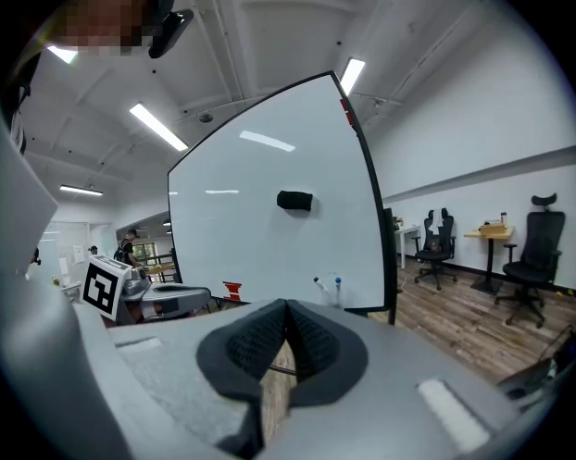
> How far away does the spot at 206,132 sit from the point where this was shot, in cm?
The depth is 241 centimeters.
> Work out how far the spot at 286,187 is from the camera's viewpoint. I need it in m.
That's 0.48 meters.
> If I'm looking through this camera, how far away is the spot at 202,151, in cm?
That's 65 centimeters.
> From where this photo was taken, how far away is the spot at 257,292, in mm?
Estimated at 563 millimeters.
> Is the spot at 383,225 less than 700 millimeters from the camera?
Yep
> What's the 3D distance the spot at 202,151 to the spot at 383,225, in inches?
About 36 inches.
